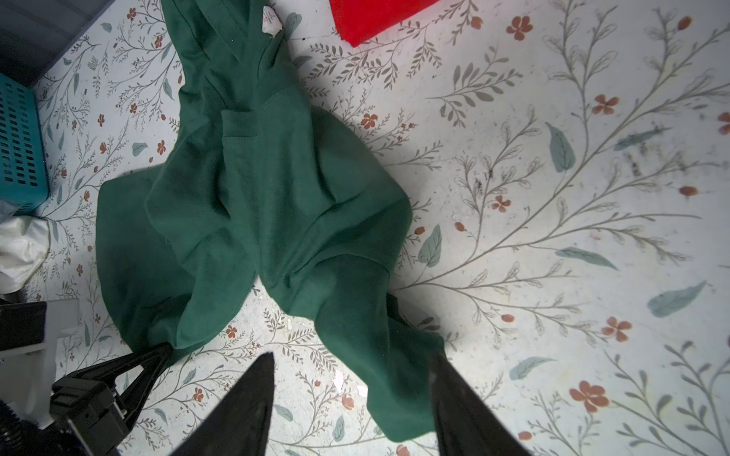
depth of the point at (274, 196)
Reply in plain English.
I'd say 21.4 cm.
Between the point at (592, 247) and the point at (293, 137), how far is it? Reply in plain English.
approx 23.0 cm
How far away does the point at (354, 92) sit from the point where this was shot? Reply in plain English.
I'd say 23.7 cm.
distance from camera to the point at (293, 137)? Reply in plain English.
It's about 21.3 cm away.
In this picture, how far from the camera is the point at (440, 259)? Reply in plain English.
The point at (440, 259) sits about 20.8 cm away.
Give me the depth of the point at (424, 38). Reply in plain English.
Approximately 21.6 cm.
